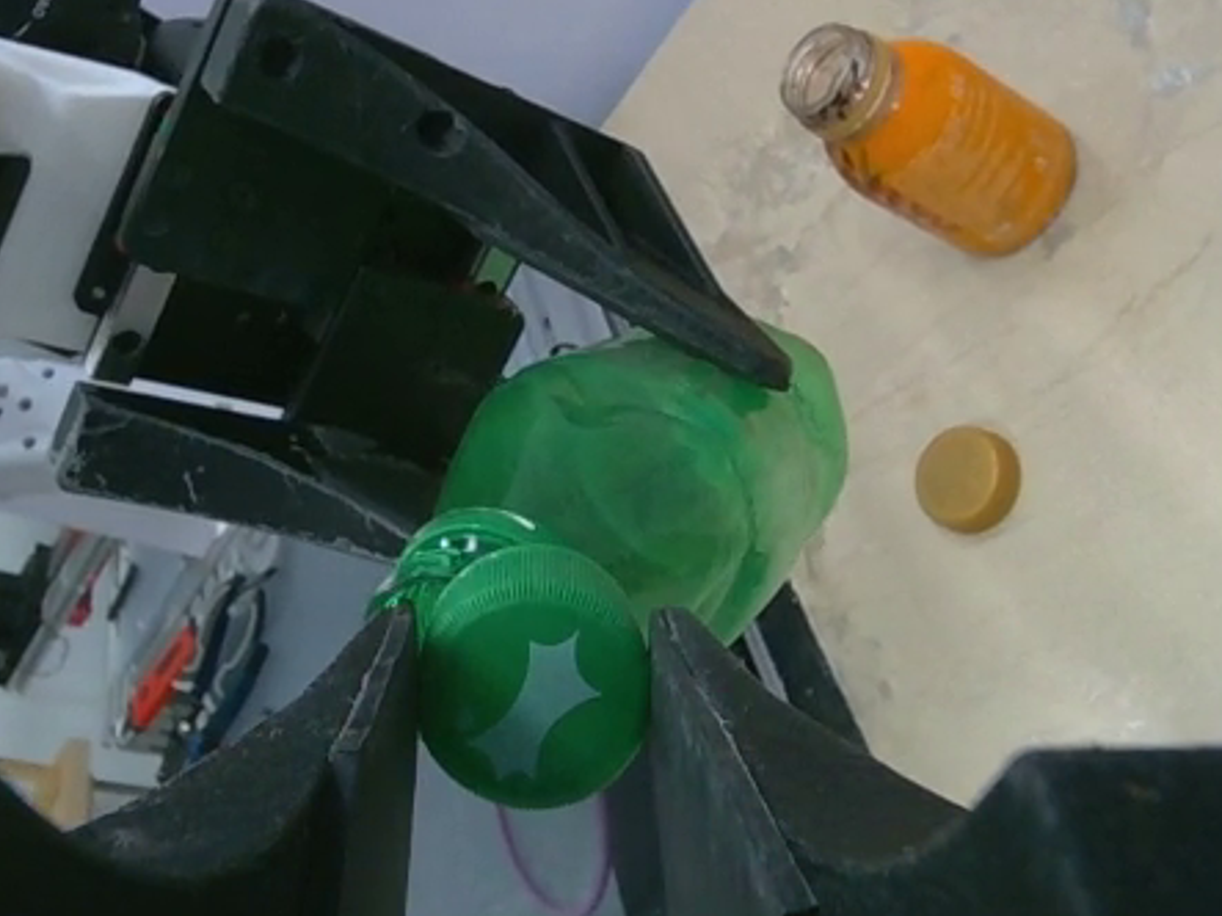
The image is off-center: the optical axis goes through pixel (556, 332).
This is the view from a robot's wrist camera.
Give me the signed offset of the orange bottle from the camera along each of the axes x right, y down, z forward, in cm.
13.9, -6.7, 42.8

